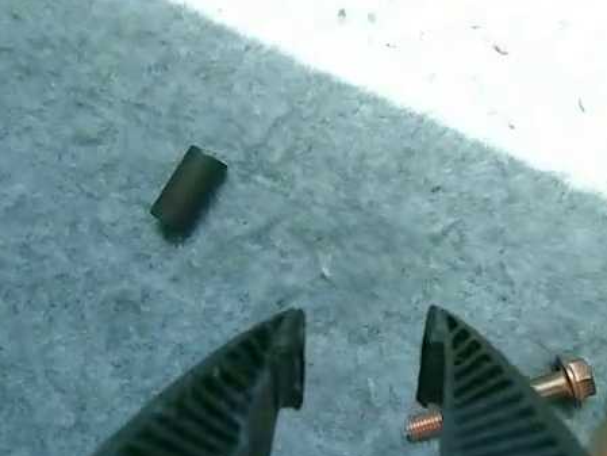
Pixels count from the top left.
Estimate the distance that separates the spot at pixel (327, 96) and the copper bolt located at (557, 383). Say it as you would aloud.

Fifteen centimetres

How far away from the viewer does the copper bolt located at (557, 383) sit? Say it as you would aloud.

Twenty-three centimetres

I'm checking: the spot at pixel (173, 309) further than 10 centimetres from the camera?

Yep

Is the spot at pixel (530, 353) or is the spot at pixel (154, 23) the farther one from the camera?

The spot at pixel (154, 23)

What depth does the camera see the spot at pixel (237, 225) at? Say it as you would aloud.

Twenty-seven centimetres

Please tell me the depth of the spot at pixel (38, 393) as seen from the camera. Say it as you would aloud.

Twenty-seven centimetres

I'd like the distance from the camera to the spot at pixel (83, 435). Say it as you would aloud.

Twenty-seven centimetres

